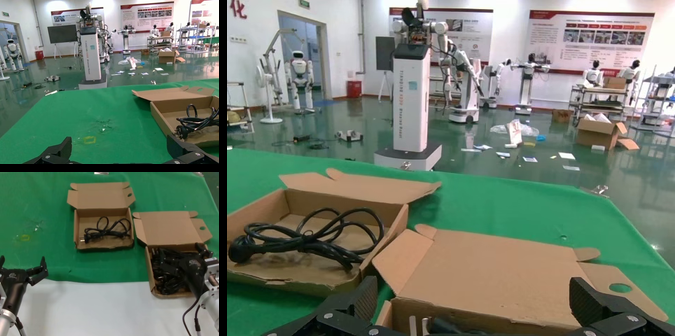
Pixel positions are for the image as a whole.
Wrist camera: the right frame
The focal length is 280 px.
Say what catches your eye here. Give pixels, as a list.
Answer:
- cord (304,238)

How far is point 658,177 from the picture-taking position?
11.084 feet

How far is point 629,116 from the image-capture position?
20.299 feet

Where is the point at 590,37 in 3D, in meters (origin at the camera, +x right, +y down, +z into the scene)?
(3.132, -3.000, 6.155)

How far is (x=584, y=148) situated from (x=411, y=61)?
3.277m

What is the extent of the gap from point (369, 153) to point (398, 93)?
1.363 metres

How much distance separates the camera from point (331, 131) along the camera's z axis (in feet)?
14.999

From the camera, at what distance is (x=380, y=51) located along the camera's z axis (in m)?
6.748

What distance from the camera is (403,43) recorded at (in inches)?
96.85

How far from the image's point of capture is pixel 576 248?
47.9 centimetres

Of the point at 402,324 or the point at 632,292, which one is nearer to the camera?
the point at 402,324

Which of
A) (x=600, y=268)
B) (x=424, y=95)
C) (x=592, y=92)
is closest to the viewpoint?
(x=600, y=268)

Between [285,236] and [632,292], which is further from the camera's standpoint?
[285,236]

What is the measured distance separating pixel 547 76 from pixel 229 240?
23.046ft

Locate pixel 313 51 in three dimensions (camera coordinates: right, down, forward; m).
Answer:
(-3.215, -2.705, 6.249)

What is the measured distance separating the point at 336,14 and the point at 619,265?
24.698ft

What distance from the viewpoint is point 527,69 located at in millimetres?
6390

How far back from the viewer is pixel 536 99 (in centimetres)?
669.1
